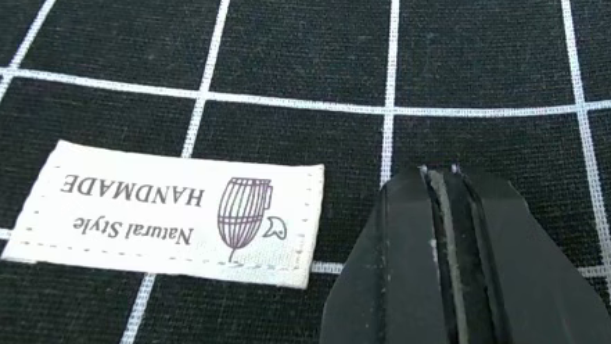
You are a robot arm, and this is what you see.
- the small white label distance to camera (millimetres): 100
